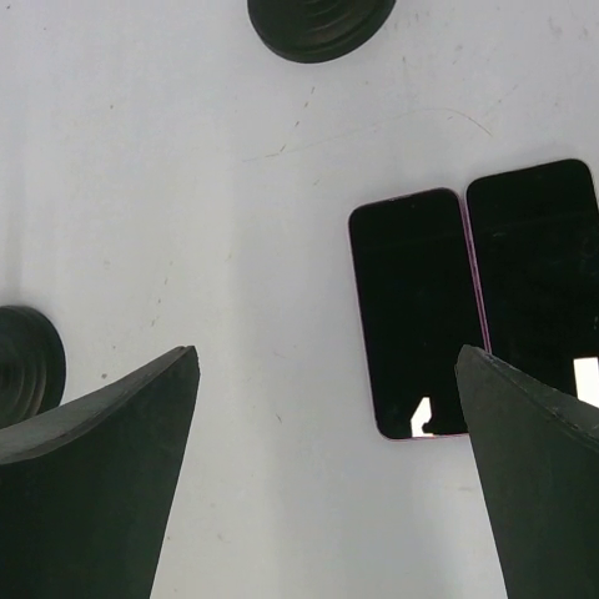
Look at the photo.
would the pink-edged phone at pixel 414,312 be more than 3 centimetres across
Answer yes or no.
Yes.
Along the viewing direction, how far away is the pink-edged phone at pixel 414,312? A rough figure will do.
Looks like 29 centimetres.
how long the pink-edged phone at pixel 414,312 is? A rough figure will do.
Around 14 centimetres long.
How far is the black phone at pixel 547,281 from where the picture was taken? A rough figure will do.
It's 27 centimetres away.
